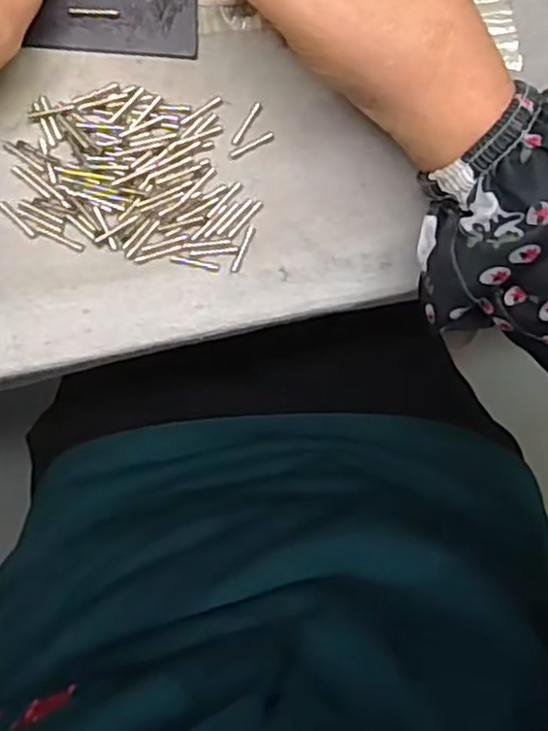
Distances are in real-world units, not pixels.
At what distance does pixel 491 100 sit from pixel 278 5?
68 millimetres

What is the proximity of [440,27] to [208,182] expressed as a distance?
0.10 metres

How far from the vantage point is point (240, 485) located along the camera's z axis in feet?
1.45

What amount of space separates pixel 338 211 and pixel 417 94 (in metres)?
0.07

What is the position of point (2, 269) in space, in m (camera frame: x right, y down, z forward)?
(-0.095, -0.037, 0.266)

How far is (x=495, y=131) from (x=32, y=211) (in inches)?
6.49

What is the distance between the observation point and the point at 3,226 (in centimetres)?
26.3

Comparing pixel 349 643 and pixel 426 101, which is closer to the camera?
pixel 426 101

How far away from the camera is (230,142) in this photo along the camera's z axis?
0.833 feet

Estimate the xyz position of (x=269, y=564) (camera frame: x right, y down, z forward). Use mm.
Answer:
(0, 83, 346)

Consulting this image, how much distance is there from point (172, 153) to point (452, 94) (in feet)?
0.35

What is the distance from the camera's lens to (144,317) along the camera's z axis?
266 mm

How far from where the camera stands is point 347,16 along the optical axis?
0.18 m

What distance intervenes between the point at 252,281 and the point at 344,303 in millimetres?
35

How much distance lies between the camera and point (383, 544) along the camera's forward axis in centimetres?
34.1

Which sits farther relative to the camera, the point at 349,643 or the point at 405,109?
the point at 349,643

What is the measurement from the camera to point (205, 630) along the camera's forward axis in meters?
0.31

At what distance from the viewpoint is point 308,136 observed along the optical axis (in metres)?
0.25

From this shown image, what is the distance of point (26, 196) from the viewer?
0.26 meters

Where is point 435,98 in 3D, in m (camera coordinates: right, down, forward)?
(0.047, -0.078, 0.194)
